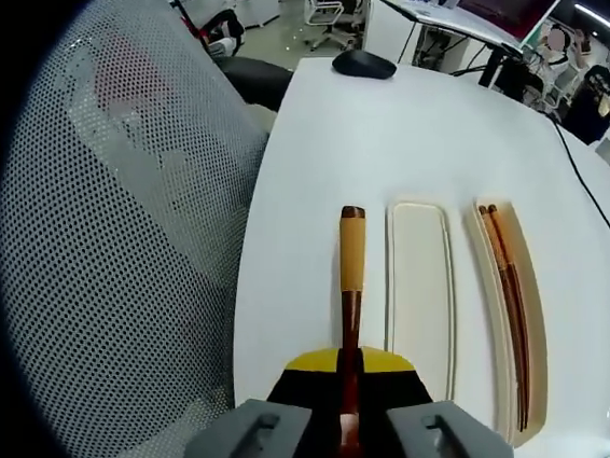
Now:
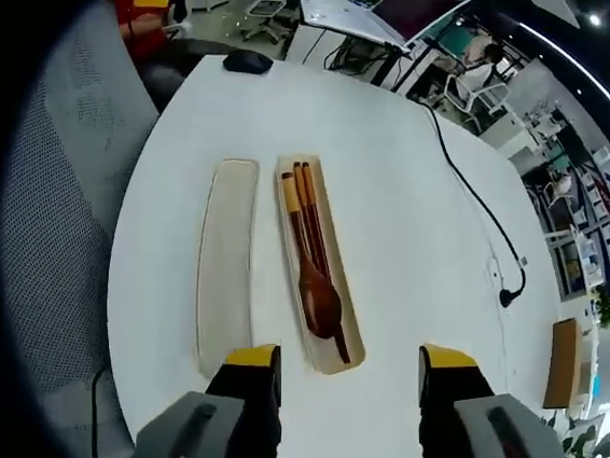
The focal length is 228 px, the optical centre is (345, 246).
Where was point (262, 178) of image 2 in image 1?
[452, 226]
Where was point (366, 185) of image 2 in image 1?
[541, 227]
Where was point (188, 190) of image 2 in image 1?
hidden
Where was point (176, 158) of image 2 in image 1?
[317, 196]
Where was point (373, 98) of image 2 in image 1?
[504, 109]
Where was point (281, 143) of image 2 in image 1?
[454, 174]
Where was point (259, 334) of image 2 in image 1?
hidden
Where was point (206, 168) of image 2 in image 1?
[371, 212]
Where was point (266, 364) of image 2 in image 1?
on the gripper
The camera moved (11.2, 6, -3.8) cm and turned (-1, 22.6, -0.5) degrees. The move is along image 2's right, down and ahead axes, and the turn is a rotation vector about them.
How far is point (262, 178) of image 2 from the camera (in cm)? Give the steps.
Same point in image 1: (452, 226)
Lens distortion: too large to triangulate
Depth by eye ≈ 24.8 cm
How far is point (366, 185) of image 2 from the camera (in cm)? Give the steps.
Same point in image 1: (541, 227)
Lens distortion: too large to triangulate
Depth by eye ≈ 31.2 cm
